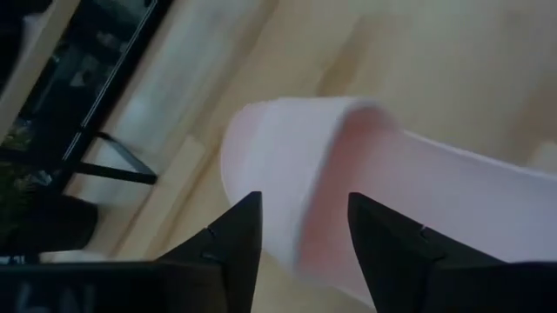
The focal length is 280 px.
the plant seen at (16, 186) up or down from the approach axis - Down.
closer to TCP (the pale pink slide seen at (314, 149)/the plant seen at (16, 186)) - The pale pink slide.
